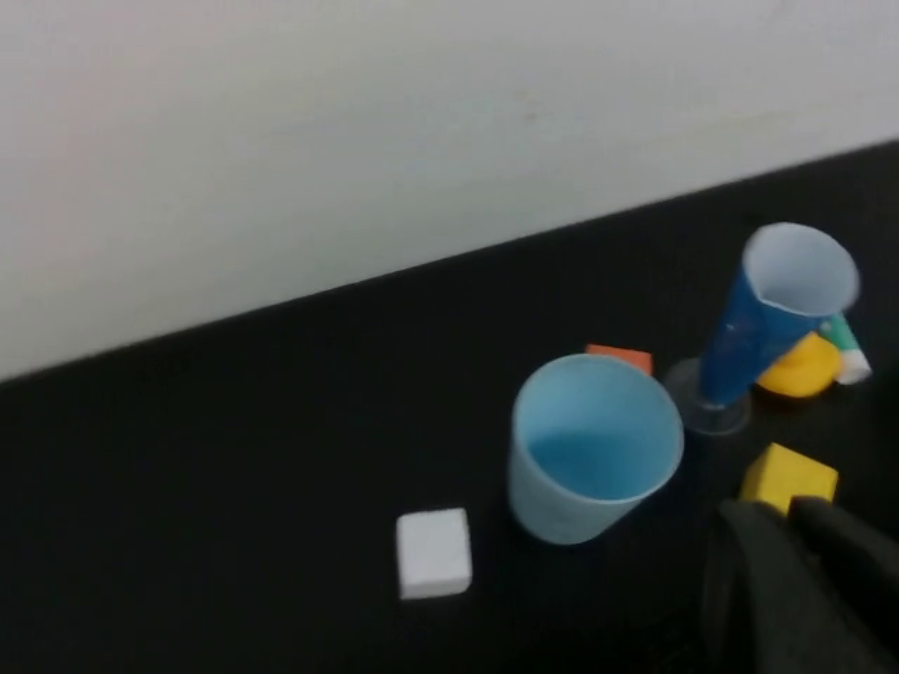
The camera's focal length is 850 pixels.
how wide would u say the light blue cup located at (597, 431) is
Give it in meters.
roughly 0.079 meters
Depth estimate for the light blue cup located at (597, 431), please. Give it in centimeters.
Depth: 46.5 centimeters.
